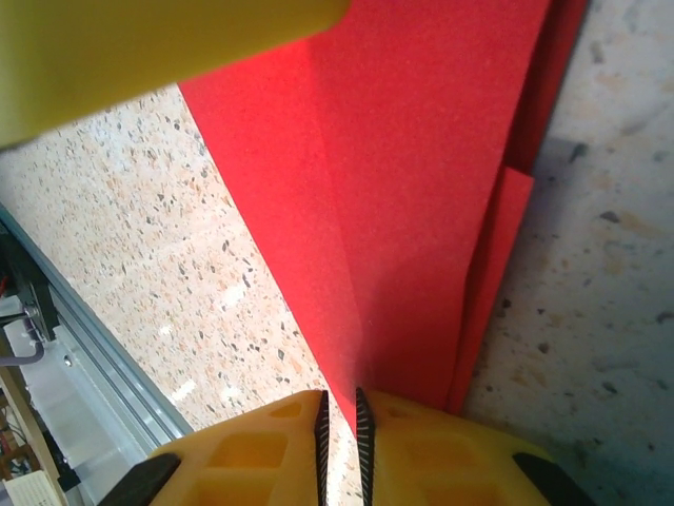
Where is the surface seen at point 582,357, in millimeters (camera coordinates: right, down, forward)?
(36, 15, 60)

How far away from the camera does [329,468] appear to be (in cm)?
11.9

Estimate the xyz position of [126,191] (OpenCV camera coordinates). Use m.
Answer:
(-0.079, -0.025, 0.153)

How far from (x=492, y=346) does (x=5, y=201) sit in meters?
0.392

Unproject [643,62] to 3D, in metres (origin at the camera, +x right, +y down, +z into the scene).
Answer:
(0.034, -0.021, 0.045)

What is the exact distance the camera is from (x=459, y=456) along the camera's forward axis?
65mm

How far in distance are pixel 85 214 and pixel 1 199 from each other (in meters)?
0.212

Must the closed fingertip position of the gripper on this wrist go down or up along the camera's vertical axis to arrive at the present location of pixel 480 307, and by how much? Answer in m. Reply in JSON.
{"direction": "up", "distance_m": 0.026}

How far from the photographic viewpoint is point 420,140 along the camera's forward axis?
0.063 m

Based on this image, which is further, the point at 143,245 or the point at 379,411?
the point at 143,245

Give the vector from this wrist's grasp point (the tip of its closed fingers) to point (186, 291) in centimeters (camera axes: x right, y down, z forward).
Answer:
(-5.5, -2.2, 5.3)

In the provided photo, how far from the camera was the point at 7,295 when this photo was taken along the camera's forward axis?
1.212ft

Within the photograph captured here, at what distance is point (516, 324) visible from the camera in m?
0.065

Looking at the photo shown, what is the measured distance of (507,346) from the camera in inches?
2.66

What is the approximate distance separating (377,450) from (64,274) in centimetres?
27.6

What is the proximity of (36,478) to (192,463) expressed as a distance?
6.354 feet

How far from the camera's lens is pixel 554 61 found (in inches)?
1.95

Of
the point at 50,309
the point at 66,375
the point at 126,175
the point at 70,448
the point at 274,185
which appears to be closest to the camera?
the point at 274,185

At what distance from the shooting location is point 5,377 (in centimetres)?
140.2

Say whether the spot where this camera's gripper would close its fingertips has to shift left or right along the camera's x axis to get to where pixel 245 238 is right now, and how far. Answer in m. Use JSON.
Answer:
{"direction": "left", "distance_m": 0.026}

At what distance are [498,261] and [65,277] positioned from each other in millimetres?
290

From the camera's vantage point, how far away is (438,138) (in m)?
0.061

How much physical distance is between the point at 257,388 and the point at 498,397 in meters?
0.084

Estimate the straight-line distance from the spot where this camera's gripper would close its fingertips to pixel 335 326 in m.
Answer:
0.019

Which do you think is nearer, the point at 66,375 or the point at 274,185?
the point at 274,185

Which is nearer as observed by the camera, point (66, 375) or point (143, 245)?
point (143, 245)

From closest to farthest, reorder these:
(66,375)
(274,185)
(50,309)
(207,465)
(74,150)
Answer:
(207,465), (274,185), (74,150), (50,309), (66,375)
